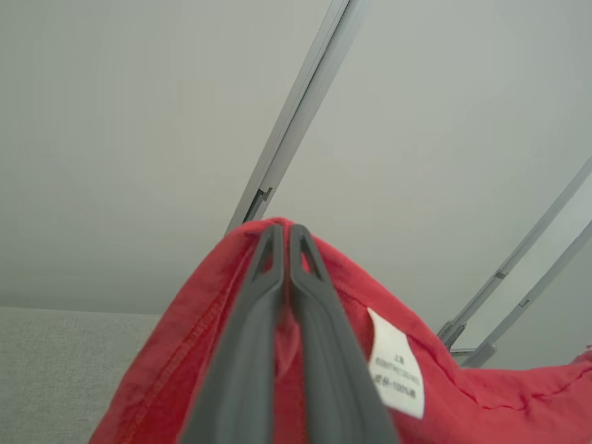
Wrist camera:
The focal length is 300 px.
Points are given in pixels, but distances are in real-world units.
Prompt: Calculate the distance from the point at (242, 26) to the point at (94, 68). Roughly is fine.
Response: 24cm

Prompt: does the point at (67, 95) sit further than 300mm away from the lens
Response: yes

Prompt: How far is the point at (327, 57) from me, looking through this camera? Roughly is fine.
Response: 56cm

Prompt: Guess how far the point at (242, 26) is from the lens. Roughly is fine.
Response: 49cm

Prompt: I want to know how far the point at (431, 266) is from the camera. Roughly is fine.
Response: 103cm

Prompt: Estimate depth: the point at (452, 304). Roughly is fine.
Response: 121cm

